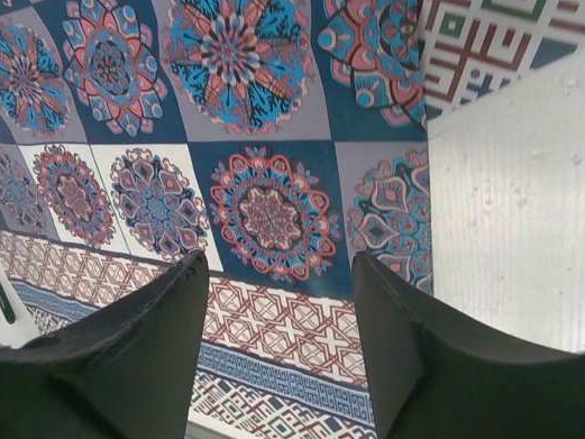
depth at the point at <458, 26> - 201mm.
the point at <350, 148> camera distance - 258mm.
larger camera distance the point at <310, 429> or the point at <531, 69> - The point at <310, 429>.
the point at <376, 294> → the point at <350, 148> length - 160mm.
the point at <376, 294> z-depth - 111mm.
real distance the point at <458, 26> to the point at <500, 76> - 30mm.
range to the point at <42, 0> - 325mm.
